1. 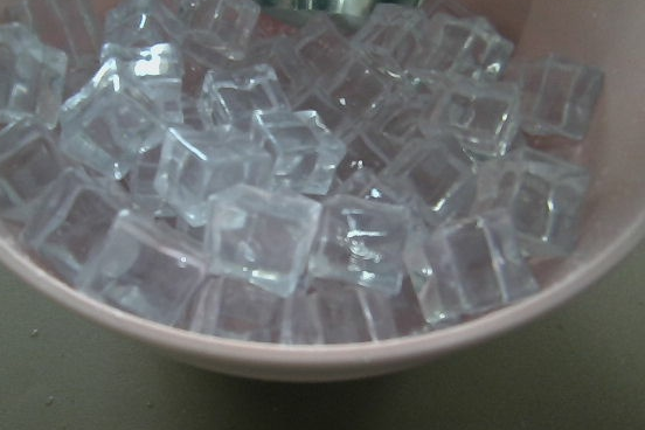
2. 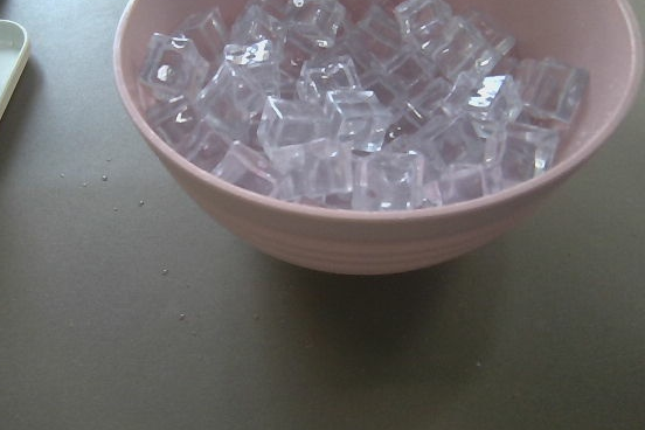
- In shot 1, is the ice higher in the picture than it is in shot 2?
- no
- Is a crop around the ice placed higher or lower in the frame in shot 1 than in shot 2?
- lower
